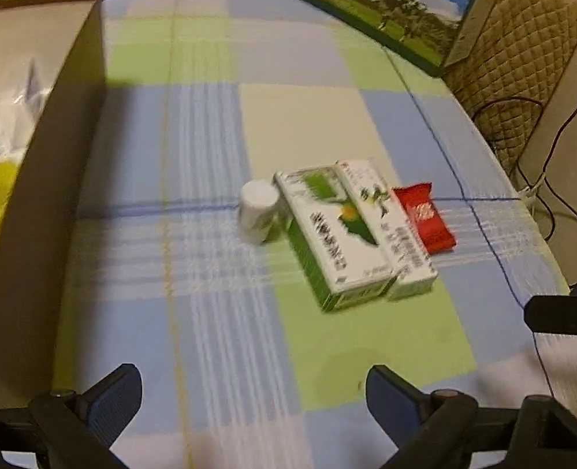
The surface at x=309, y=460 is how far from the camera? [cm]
The depth is 24.1 cm.
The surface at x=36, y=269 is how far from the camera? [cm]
The depth is 21.5 cm.
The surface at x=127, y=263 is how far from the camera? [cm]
The depth is 30.1 cm.
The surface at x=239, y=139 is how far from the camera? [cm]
The depth is 40.3 cm.
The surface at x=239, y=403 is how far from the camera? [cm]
The depth is 25.6 cm.
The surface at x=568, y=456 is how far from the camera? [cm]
The depth is 5.9 cm.
